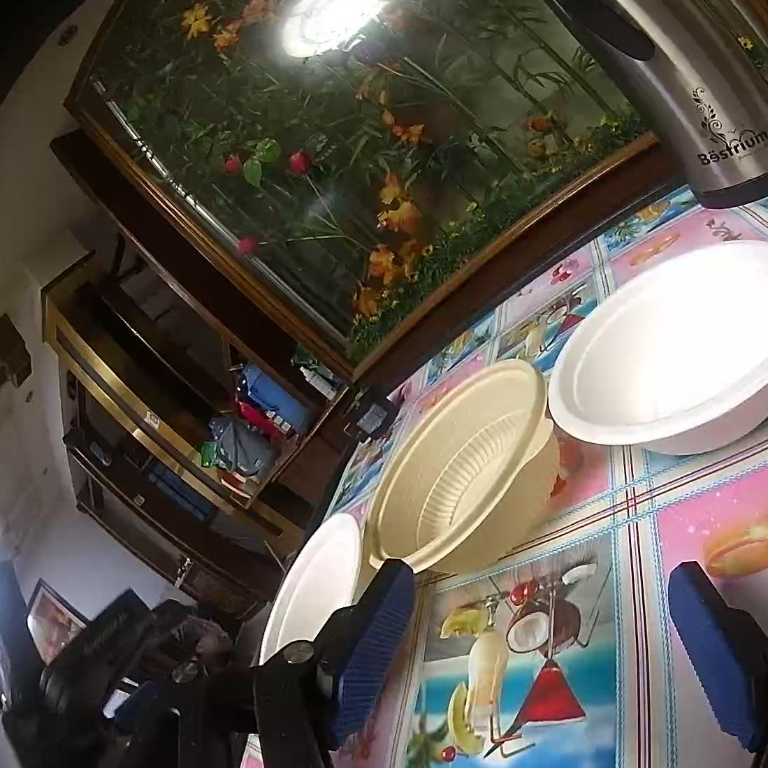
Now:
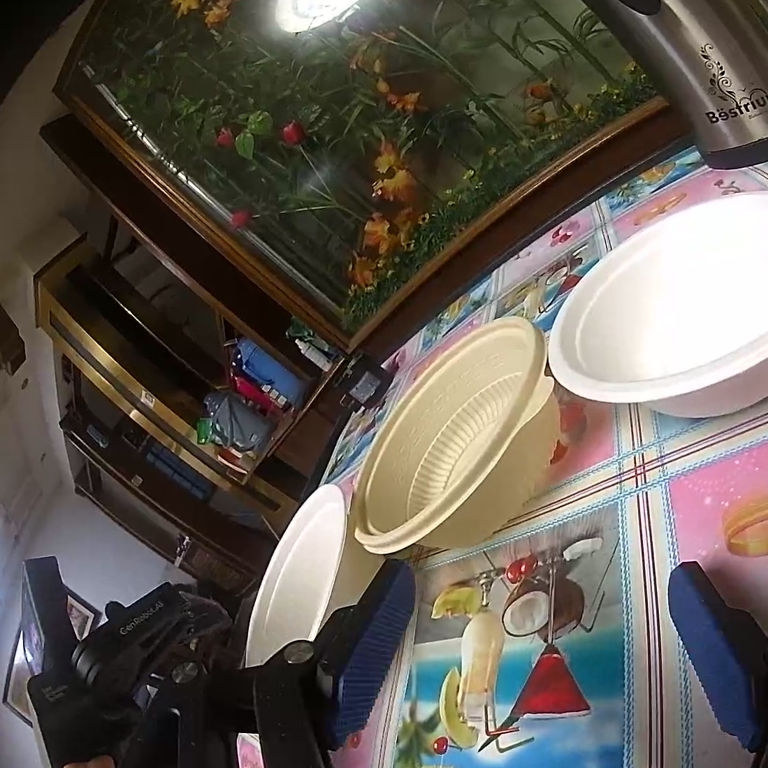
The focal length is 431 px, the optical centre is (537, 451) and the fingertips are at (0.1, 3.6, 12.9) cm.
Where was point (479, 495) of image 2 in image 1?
[485, 526]
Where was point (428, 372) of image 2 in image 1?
[435, 410]
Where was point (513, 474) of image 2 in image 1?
[517, 507]
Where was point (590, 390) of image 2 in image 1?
[587, 433]
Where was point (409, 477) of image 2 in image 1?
[418, 507]
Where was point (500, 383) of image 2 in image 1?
[504, 420]
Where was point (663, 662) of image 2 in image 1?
[650, 673]
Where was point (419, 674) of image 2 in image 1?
[429, 690]
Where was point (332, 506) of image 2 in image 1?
[344, 535]
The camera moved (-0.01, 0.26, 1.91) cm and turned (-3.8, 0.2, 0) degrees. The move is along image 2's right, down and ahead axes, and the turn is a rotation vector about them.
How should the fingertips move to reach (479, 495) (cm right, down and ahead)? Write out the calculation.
In image 1: (485, 526)
Lens distortion: small
With the camera's turn undone = (485, 526) rotated by (3.8, -0.2, 0) degrees = (484, 497)
Parallax in x = 484 - 479 = 5 px, too small to triangulate
Estimated depth ≈ 16.9 cm
Right of the camera = (x - centre x) × depth / focal length = (479 - 537) × 16.9 / 431 = -2.3 cm
Down from the camera = (y - centre y) × depth / focal length = (495 - 451) × 16.9 / 431 = 1.7 cm
Offset = (right, down, depth) - fingertips = (-2.3, 1.7, 16.9) - (0.1, 3.6, 12.9) = (-2.4, -1.9, 4.0) cm
Would the fingertips close on that exact spot? no
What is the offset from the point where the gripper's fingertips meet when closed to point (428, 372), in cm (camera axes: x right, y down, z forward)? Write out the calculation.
In image 1: (435, 410)
Lens distortion: small
With the camera's turn undone = (435, 410) rotated by (3.8, -0.2, 0) degrees = (433, 381)
Parallax in y = 381 - 372 = 9 px, too small to triangulate
Estimated depth ≈ 27.4 cm
Right of the camera ≈ -7.1 cm
Down from the camera ≈ -5.2 cm
Offset = (right, down, depth) - fingertips = (-7.1, -5.2, 27.4) - (0.1, 3.6, 12.9) = (-7.2, -8.8, 14.5) cm
Would the fingertips close on that exact spot? no
